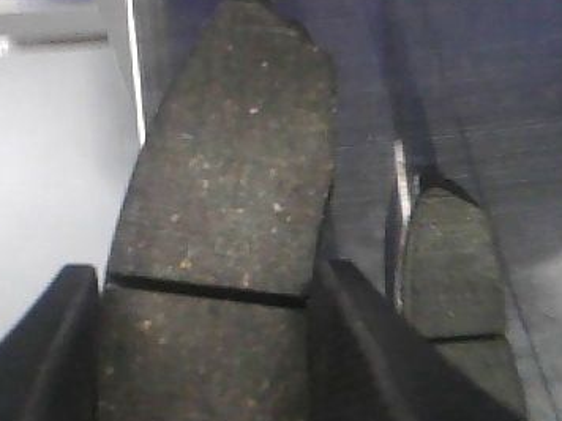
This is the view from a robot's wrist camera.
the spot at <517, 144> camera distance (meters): 0.308
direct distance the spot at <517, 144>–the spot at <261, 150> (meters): 0.197
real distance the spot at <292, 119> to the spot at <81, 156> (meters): 1.019
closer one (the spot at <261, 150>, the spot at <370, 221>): spot at <261, 150>
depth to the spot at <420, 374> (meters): 0.091
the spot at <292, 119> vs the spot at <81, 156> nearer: spot at <292, 119>
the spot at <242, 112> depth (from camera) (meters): 0.136
